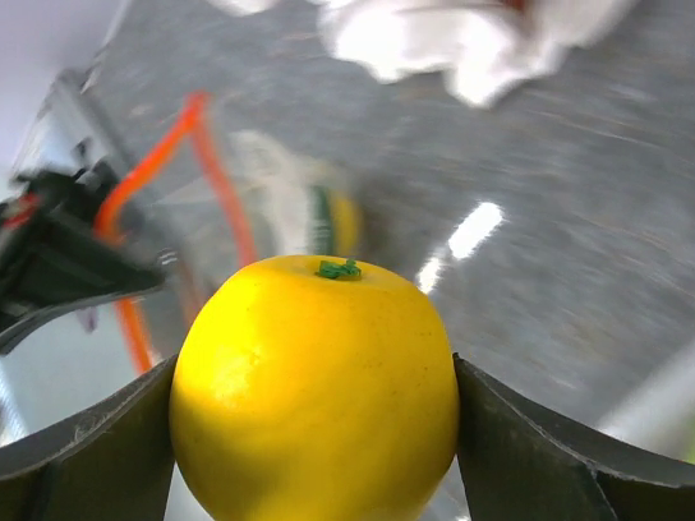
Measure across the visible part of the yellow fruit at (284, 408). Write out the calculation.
Actual size ~ 7.1 cm
Edges: (170, 408), (459, 408)
Apparent size = 459 - 170 = 289 px
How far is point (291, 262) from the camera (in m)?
0.135
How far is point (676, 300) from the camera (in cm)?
34.8
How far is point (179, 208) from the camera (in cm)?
63.2
